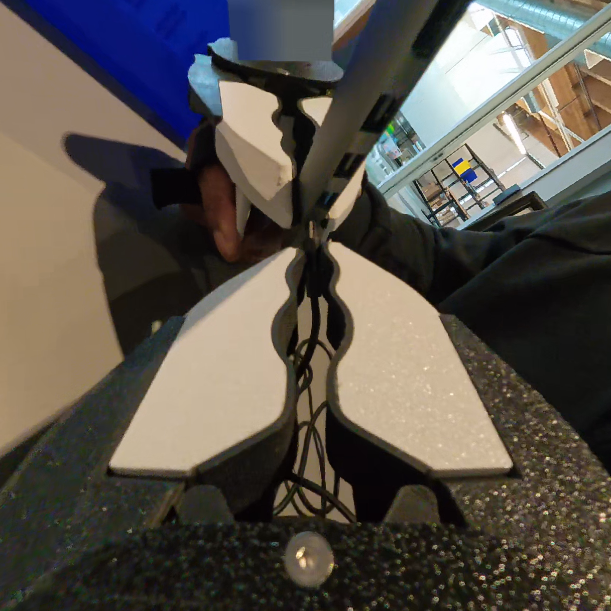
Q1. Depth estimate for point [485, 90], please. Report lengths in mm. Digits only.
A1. 3523

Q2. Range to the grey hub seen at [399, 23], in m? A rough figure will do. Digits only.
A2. 0.07

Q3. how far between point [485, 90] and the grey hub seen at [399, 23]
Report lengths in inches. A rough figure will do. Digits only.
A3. 168

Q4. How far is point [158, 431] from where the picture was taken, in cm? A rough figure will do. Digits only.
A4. 7

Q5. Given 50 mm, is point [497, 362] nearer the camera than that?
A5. No

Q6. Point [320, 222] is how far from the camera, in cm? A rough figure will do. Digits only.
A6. 15

